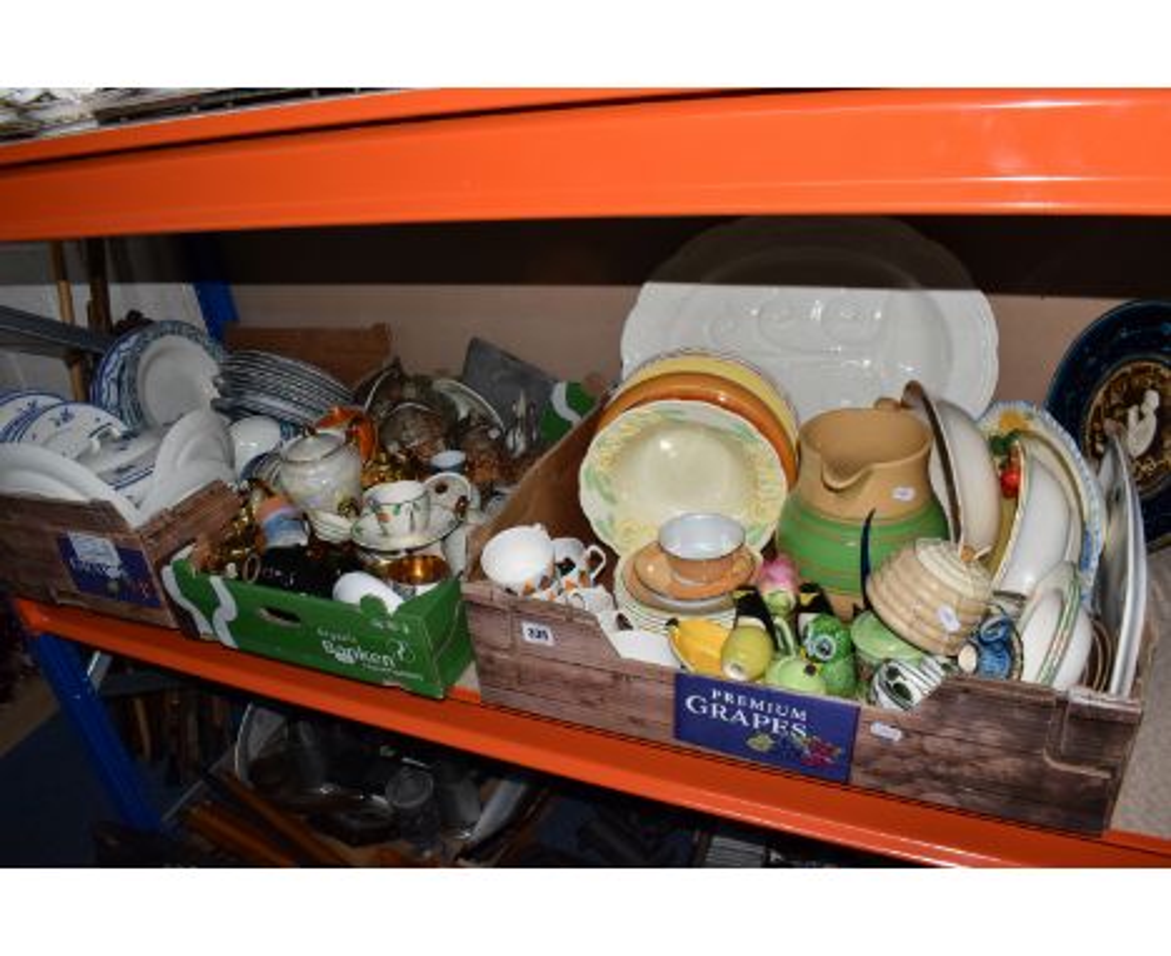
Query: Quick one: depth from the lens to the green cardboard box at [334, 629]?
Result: 46.8 inches
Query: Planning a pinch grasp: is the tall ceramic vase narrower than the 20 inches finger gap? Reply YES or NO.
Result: YES
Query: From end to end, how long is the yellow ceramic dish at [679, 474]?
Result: 9.2 inches
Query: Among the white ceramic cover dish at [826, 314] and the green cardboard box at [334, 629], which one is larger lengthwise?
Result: The white ceramic cover dish
